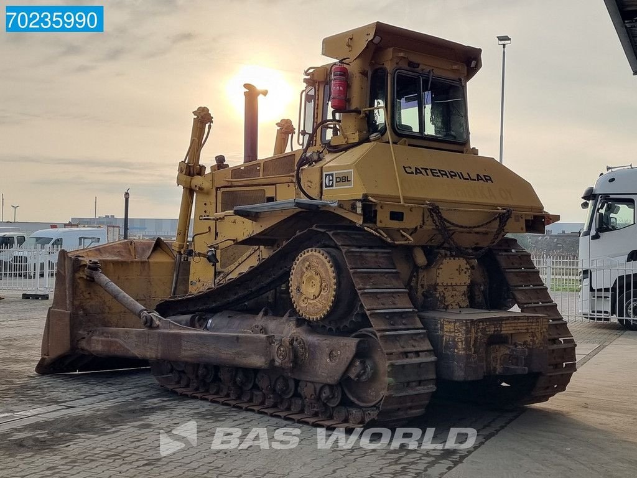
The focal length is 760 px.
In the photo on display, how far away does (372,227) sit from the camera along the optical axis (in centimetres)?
739

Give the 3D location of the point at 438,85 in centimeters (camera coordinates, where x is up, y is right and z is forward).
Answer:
(172, 134, 858)

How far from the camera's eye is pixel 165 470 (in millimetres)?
5789

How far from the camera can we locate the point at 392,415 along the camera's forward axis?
6773 mm

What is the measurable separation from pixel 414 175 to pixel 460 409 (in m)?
2.60

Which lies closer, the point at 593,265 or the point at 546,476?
the point at 546,476

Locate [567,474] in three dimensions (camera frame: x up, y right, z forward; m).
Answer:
(-1.81, 1.91, 5.89)

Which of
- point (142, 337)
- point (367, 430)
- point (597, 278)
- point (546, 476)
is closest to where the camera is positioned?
point (546, 476)

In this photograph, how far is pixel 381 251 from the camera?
293 inches

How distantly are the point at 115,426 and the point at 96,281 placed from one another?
2.83m

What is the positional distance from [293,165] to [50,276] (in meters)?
19.0

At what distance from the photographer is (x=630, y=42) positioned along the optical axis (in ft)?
27.1

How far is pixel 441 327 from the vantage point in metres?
7.13

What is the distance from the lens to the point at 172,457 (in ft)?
20.2

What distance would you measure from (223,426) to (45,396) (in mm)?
2628

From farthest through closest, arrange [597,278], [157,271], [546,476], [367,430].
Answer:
[597,278]
[157,271]
[367,430]
[546,476]

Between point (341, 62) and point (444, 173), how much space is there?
5.30 ft

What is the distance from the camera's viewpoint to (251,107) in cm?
1013

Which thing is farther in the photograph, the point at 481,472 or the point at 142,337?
the point at 142,337

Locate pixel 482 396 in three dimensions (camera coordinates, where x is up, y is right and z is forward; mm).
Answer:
(-1744, 1820, 8492)

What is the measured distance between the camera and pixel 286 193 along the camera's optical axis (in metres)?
8.70

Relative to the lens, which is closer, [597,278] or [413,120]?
[413,120]

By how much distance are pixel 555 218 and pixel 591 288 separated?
9.97 m
